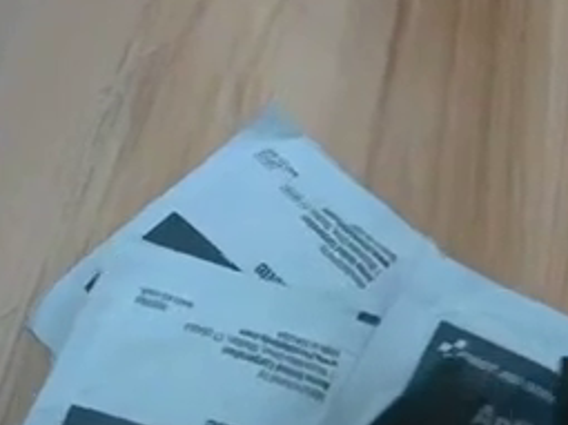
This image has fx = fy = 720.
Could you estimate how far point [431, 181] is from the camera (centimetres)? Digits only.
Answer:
13.3
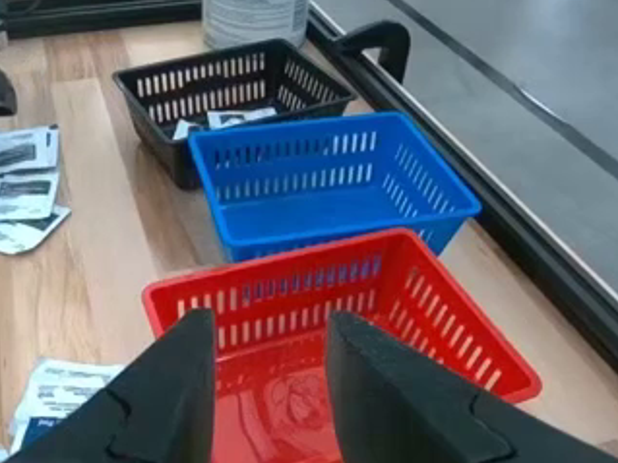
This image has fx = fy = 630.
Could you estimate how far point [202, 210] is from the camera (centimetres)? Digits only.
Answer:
43.5
